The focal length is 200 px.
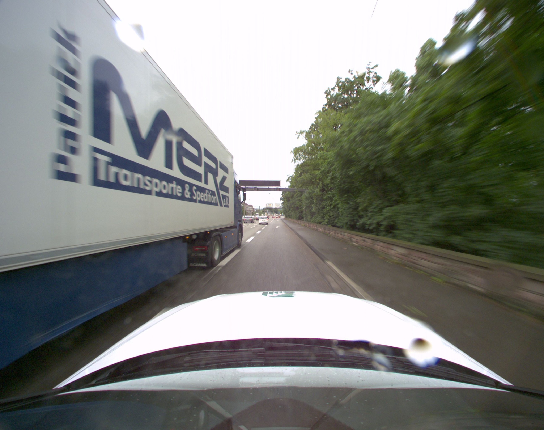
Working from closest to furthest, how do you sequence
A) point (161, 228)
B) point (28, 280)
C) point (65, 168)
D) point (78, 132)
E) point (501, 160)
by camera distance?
point (28, 280) → point (65, 168) → point (78, 132) → point (161, 228) → point (501, 160)

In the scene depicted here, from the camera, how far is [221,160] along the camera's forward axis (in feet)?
22.6

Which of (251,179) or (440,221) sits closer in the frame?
(440,221)

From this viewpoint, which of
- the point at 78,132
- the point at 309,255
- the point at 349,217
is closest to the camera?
the point at 78,132

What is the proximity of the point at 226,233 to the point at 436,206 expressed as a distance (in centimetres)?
645

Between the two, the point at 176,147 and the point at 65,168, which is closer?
the point at 65,168

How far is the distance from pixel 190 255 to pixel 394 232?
6.46m

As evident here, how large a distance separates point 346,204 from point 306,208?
13.0 m

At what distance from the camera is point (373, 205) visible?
8833 millimetres

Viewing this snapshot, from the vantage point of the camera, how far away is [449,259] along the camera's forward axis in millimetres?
4232

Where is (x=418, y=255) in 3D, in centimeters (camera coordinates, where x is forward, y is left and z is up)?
(514, -361, -105)

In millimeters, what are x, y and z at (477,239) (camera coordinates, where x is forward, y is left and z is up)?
(3985, -3942, -492)

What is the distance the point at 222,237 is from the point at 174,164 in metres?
3.72

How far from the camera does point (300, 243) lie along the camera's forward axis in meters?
11.2

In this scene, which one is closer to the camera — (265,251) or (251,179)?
(265,251)

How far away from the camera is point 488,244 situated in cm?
404

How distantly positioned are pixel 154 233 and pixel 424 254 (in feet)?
19.1

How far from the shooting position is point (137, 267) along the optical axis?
2.68 m

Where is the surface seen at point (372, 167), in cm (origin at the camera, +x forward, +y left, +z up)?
(894, -423, 200)

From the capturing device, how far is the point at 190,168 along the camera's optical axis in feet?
14.6

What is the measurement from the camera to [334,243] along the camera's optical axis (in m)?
10.4

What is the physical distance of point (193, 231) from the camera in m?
4.67

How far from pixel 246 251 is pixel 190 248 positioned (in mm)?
3889
